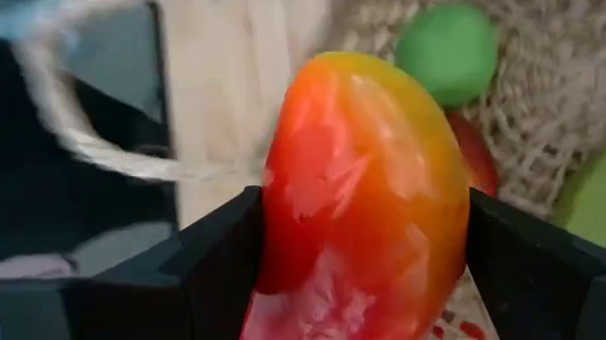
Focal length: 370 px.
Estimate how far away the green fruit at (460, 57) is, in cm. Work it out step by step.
Physical size ≈ 7.6 cm
Endpoints: (414, 16), (489, 83)
Apparent size = √((489 − 414)² + (83 − 16)²) = 101 px
Depth = focal length × physical size / apparent size = 370 × 7.6 / 101 = 27.8 cm
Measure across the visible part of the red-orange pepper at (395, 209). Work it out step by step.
Physical size ≈ 5.2 cm
Endpoints: (263, 191), (468, 220)
Apparent size = √((468 − 263)² + (220 − 191)²) = 207 px
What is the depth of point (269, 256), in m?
0.094
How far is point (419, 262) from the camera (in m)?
0.086
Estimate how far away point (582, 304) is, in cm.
6.0
